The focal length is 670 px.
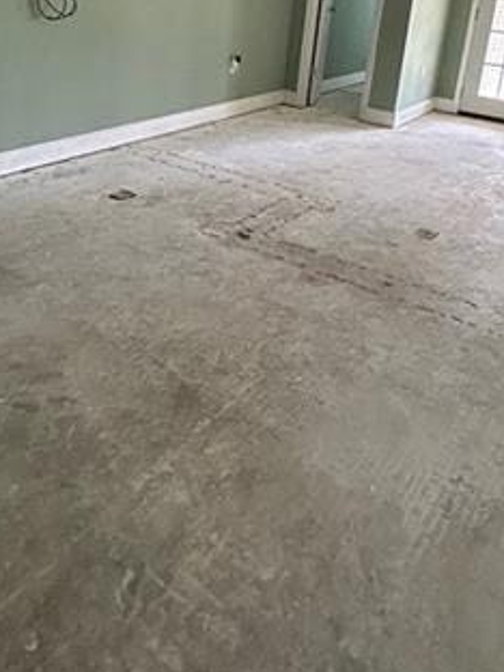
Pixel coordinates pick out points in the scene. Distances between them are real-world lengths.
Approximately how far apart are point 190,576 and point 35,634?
34 centimetres

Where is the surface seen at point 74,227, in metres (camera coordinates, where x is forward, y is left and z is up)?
(3.26, 0.88, 0.56)

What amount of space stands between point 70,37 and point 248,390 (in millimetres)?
2700

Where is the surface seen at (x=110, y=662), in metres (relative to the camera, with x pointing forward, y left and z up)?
(1.53, 0.28, -0.60)

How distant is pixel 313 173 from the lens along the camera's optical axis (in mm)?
4397

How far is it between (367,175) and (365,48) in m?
3.61

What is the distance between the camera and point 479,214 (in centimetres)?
399

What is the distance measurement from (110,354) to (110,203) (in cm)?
145

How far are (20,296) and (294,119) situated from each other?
3.76 m

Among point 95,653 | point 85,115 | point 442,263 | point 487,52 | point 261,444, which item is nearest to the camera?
point 95,653

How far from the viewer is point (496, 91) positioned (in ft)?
20.6

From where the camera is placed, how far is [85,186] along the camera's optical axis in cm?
378

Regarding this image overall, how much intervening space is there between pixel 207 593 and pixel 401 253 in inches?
84.3

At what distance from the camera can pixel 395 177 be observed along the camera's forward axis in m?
4.47

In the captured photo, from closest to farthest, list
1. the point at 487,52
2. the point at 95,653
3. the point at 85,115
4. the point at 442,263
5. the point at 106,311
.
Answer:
the point at 95,653 → the point at 106,311 → the point at 442,263 → the point at 85,115 → the point at 487,52

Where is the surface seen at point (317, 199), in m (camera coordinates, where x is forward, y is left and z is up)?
(3.96, -0.39, 0.85)

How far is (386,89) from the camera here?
18.5 ft

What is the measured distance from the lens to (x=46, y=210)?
11.2 ft

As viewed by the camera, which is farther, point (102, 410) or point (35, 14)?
point (35, 14)

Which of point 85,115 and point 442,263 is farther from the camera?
point 85,115

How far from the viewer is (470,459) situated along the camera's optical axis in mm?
2150

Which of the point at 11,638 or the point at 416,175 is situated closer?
the point at 11,638

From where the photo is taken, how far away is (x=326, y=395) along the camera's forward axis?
2.34 metres
